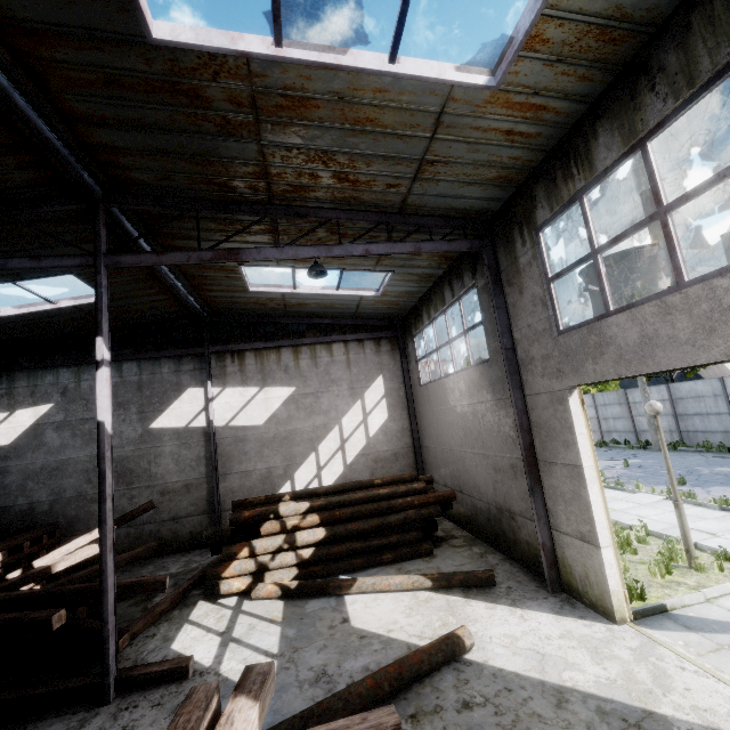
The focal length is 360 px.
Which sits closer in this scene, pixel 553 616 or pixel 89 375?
pixel 553 616

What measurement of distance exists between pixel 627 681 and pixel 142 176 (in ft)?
35.4

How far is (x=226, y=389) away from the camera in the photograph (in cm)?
1434

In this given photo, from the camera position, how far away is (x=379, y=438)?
14977 mm

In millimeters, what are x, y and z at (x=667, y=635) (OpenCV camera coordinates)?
(4683, 4189, 5645)

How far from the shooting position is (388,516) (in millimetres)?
10047

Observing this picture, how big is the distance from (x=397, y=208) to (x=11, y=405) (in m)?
15.1

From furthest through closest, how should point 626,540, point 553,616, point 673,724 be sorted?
1. point 626,540
2. point 553,616
3. point 673,724

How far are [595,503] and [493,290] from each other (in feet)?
14.8

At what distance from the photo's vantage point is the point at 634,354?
5.09 m

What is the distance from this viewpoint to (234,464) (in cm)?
1391

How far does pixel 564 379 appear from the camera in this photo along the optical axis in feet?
21.3

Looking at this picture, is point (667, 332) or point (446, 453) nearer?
point (667, 332)

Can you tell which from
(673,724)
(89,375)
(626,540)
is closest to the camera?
(673,724)

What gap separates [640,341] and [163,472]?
14.7 metres

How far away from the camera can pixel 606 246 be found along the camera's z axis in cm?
544

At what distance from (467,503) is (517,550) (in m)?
2.56

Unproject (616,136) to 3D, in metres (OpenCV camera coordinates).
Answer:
(3.46, -3.15, 5.03)

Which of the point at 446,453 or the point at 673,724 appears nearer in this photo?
the point at 673,724

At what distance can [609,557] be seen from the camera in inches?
238

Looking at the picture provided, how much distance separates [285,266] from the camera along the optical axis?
10391mm

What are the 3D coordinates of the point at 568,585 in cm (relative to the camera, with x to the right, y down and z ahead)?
(387, 419, 693)

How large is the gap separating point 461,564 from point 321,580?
345cm
